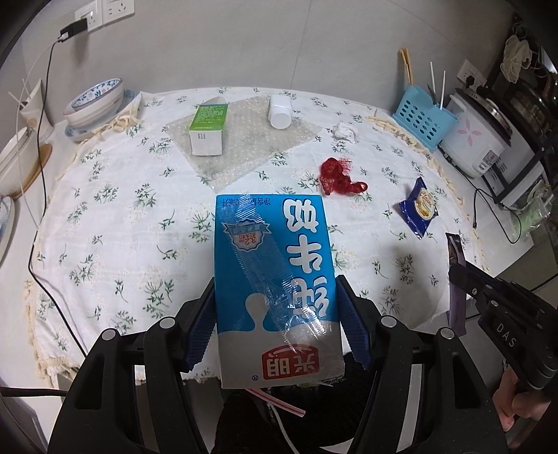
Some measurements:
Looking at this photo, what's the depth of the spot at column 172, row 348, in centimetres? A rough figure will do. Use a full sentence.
The distance from the camera to the spot at column 172, row 348 is 6cm.
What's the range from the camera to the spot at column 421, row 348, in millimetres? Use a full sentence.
The spot at column 421, row 348 appears at a camera distance of 60mm.
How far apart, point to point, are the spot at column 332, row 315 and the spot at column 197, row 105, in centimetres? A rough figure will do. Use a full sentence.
The estimated distance from the spot at column 197, row 105 to the spot at column 332, row 315 is 45cm.
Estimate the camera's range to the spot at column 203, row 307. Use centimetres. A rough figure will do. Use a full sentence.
The spot at column 203, row 307 has a depth from the camera of 9cm.
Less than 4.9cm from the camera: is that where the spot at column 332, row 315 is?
No.
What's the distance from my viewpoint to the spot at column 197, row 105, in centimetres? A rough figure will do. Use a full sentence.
The z-distance from the camera to the spot at column 197, row 105 is 38cm.
